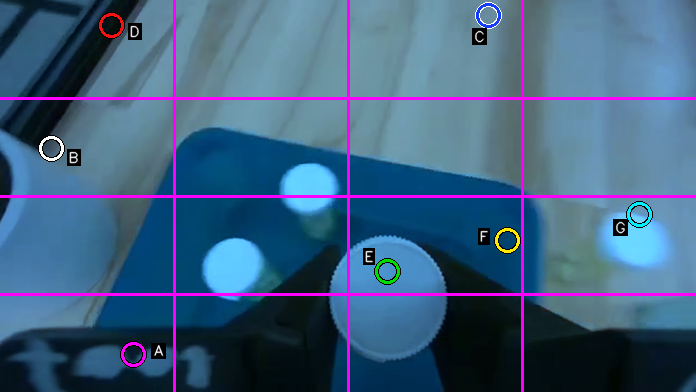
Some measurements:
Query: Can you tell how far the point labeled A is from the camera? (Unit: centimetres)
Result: Approximately 3.5 cm.
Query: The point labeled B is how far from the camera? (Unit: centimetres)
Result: Approximately 26.9 cm.
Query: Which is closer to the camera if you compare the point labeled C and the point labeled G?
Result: The point labeled G.
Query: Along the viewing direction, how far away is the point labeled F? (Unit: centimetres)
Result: Approximately 18.6 cm.
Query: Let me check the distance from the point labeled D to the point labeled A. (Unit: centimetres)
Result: Approximately 37.4 cm.
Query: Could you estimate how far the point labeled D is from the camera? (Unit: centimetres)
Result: Approximately 31.3 cm.
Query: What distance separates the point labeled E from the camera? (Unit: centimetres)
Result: Approximately 8.0 cm.
